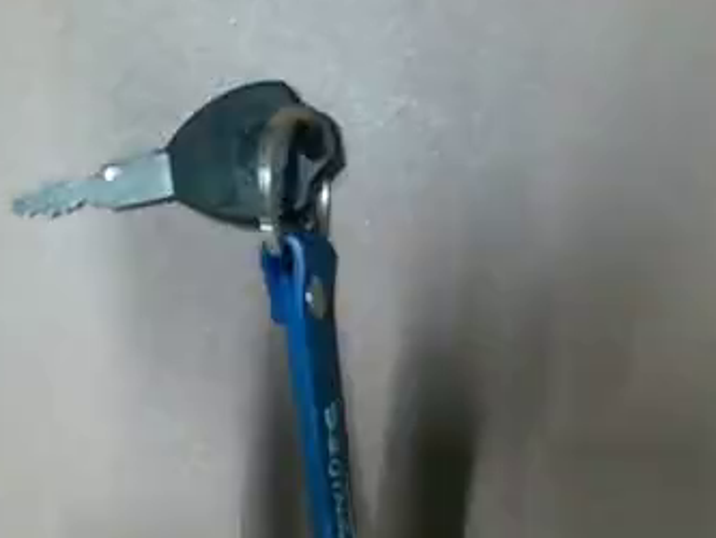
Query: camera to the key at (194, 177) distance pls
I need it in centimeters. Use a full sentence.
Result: From the lens, the key at (194, 177) is about 16.2 centimeters away.
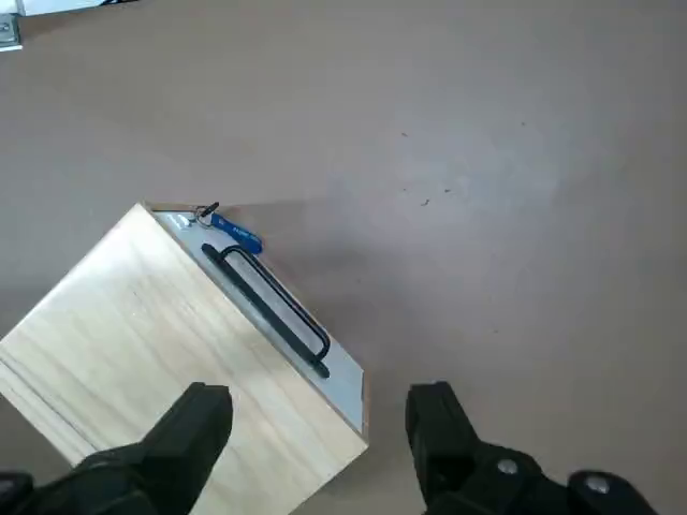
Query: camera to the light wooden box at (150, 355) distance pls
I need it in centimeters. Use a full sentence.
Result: From the lens, the light wooden box at (150, 355) is about 43.0 centimeters away.
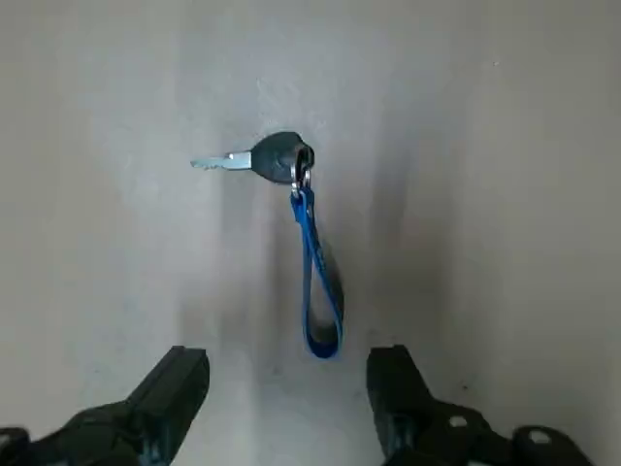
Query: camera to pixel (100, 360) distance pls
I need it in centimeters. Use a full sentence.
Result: From the lens, pixel (100, 360) is about 22.5 centimeters away.
